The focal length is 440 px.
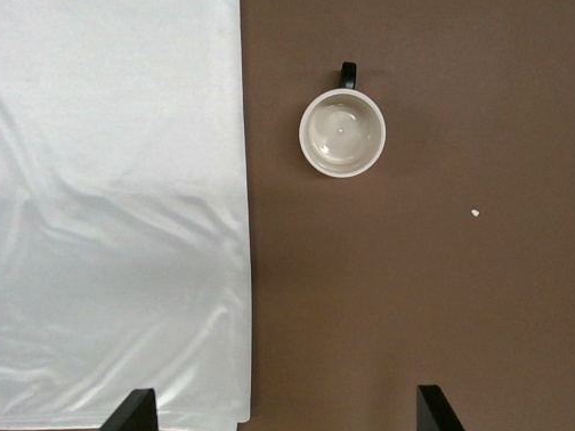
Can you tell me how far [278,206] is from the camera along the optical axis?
1.953 feet

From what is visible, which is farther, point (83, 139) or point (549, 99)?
point (83, 139)

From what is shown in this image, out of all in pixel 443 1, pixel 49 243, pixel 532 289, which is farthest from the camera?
pixel 49 243

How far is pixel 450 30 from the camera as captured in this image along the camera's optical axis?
20.90 inches

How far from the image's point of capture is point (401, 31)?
0.538 metres

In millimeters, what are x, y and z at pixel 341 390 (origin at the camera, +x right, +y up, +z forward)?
(81, -260, 640)

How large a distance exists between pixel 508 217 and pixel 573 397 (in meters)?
0.299

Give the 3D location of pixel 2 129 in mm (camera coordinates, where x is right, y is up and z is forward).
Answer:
(-373, 113, 607)

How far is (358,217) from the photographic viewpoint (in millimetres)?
587

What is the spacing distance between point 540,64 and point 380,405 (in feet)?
1.684

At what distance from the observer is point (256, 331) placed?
2.077 ft

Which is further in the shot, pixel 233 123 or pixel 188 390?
pixel 188 390

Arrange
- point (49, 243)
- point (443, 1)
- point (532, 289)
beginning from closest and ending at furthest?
point (443, 1), point (532, 289), point (49, 243)

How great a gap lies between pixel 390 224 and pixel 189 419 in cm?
42.3

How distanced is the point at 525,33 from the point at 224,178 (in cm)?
41.5

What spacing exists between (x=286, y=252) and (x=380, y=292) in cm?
14.1

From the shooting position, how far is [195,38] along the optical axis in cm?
56.1

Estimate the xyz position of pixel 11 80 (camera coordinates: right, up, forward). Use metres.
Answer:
(-0.352, 0.173, 0.593)

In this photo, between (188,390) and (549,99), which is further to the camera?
(188,390)

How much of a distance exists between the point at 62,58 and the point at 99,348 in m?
0.402

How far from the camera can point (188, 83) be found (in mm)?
573

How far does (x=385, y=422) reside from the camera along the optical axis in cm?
64.5

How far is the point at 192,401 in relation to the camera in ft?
2.175
